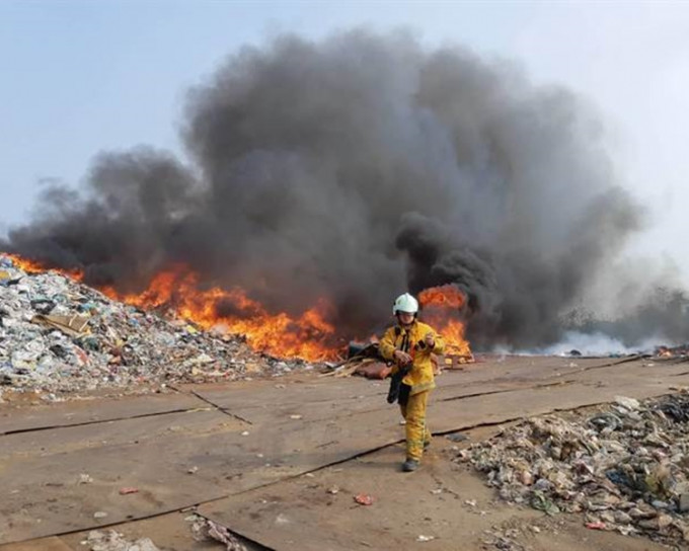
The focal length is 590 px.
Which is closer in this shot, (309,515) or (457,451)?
(309,515)

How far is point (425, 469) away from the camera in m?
5.20

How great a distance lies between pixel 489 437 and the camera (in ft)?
20.0

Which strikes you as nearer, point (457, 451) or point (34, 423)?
point (457, 451)

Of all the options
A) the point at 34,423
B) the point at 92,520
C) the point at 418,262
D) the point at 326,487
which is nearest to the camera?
the point at 92,520

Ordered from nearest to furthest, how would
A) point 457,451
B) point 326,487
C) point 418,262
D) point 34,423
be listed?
point 326,487
point 457,451
point 34,423
point 418,262

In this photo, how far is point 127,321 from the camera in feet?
47.9

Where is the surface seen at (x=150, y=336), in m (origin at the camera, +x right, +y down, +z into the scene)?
(-4.68, 1.48, 14.16)

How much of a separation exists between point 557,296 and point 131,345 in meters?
21.6

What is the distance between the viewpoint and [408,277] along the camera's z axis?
24469mm

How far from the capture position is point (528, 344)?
24656 millimetres

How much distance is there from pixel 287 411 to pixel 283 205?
17.8 metres

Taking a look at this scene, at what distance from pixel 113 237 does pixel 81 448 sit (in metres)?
21.0

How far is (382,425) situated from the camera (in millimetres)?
6863

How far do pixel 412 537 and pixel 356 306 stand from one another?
64.0 ft

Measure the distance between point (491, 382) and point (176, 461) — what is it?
269 inches

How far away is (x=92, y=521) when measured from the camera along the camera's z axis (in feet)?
13.3

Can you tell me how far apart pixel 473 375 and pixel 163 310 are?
1152cm

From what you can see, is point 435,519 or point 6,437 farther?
point 6,437

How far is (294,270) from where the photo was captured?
23031mm

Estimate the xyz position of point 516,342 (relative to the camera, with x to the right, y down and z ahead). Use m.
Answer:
(7.21, 2.83, 24.61)

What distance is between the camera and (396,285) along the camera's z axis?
24484 millimetres

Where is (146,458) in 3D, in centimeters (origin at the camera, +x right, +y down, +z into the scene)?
(-191, 176, 566)
